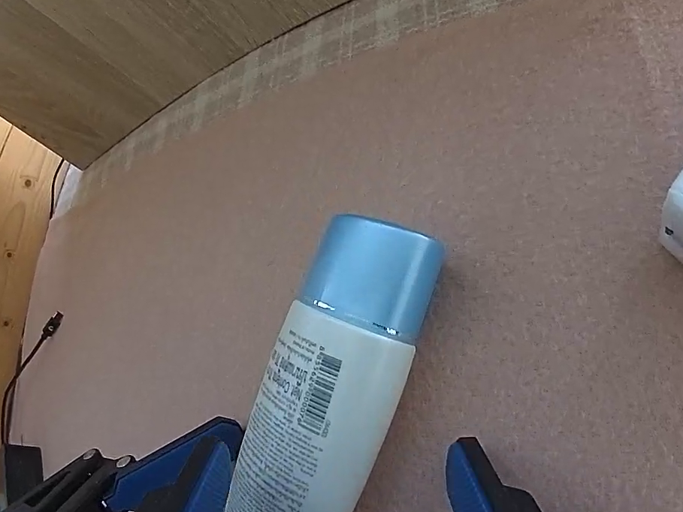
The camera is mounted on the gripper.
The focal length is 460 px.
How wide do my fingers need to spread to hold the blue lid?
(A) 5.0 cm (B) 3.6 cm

(B)

